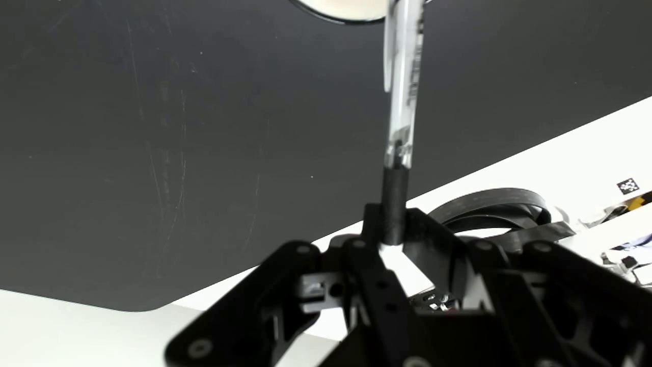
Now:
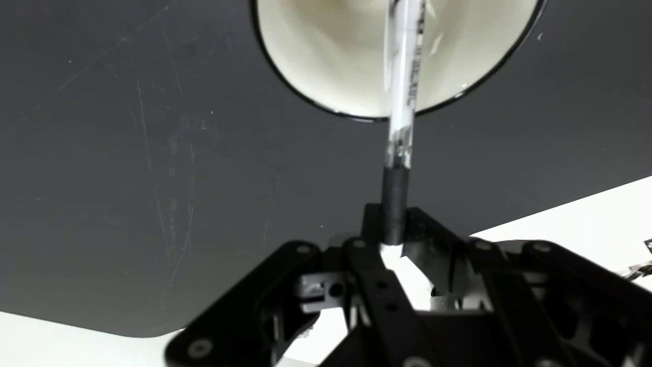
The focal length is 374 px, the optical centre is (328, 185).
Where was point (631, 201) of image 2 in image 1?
[602, 138]
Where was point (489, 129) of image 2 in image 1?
[467, 64]
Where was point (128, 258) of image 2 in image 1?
[122, 221]
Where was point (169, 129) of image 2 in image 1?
[160, 73]
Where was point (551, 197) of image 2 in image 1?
[528, 136]
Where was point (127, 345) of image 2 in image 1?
[125, 320]
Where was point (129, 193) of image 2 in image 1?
[121, 147]
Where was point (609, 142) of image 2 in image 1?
[579, 75]
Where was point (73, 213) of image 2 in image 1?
[66, 171]
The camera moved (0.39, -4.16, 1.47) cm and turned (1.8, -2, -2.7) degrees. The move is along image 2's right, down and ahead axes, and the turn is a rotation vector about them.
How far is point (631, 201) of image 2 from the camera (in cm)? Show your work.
Match in image 1: (602, 138)
Lens distortion: small
With the camera's turn undone = (602, 138) rotated by (-1.8, 2, 2.7) degrees = (623, 162)
Shift in y = 162 − 201 = -39 px
Pixels from centre = 162 − 185 = -23 px
Depth = (focal length × move down − pixels from centre × move ahead) ÷ shift = (374 × (-4.16) − (-23) × 1.47) ÷ (-39) = (-1555.84 − (-33.81)) ÷ (-39) = -1522.03 ÷ (-39) = 39.0 cm
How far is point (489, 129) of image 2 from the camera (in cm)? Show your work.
Match in image 1: (467, 64)
Lens distortion: small
With the camera's turn undone = (467, 64) rotated by (-1.8, 2, 2.7) degrees = (486, 82)
Shift in y = 82 − 129 = -47 px
Pixels from centre = 82 − 185 = -103 px
Depth = (focal length × move down − pixels from centre × move ahead) ÷ shift = (374 × (-4.16) − (-103) × 1.47) ÷ (-47) = (-1555.84 − (-151.41)) ÷ (-47) = -1404.43 ÷ (-47) = 29.9 cm
